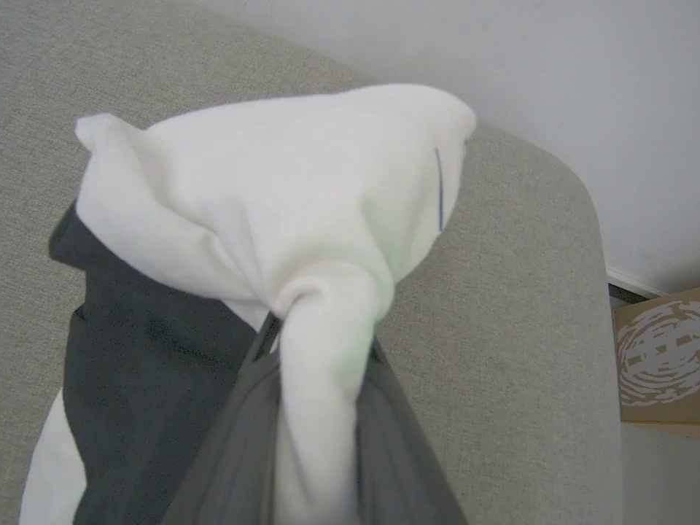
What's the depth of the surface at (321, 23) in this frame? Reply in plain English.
Maybe 422 millimetres.
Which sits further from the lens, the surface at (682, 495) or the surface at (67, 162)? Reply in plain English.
The surface at (682, 495), it's more distant.
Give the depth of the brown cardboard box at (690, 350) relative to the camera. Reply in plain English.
Somewhere near 647 millimetres.
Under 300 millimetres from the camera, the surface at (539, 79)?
Nope.
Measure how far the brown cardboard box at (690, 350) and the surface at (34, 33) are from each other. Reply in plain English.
My estimate is 970 millimetres.
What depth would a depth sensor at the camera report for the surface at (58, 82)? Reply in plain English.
The camera is 225 millimetres from the surface at (58, 82).
